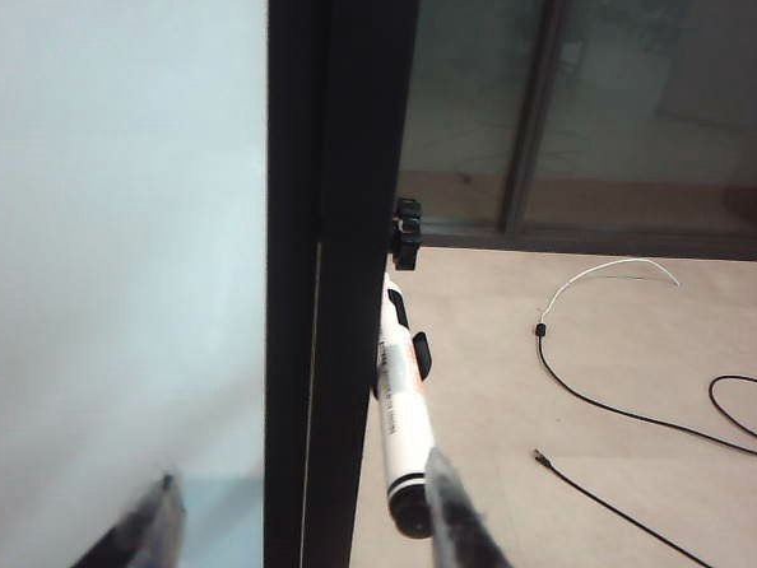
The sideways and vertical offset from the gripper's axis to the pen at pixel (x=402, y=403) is 2cm to the right and 5cm down.
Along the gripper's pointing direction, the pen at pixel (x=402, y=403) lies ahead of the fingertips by 7cm.
